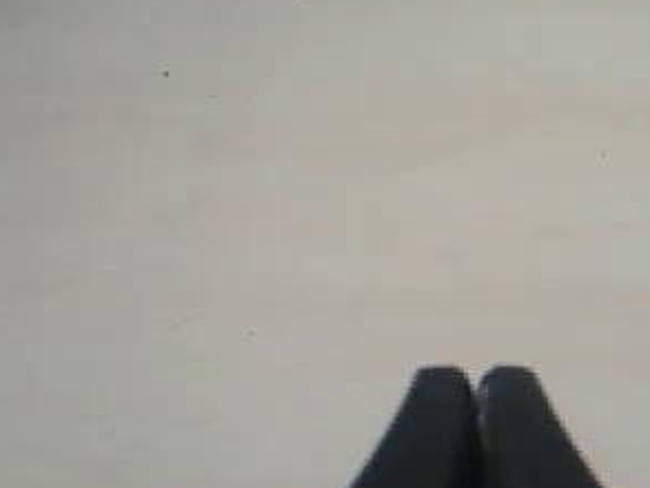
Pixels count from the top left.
The camera sees the point at (242, 340) at a depth of 40.2 centimetres.
In camera coordinates, the point at (156, 16) has a depth of 62.9 centimetres.
From the camera's viewpoint, the closer of the point at (593, 218) and the point at (96, 429) is the point at (96, 429).
In this photo, of the point at (41, 420) and the point at (72, 123), the one closer to the camera is the point at (41, 420).
The distance from the camera to the point at (220, 58) is 58.1 centimetres.
The distance separating the point at (41, 420) and the point at (96, 429) is roughly 2.0 centimetres.
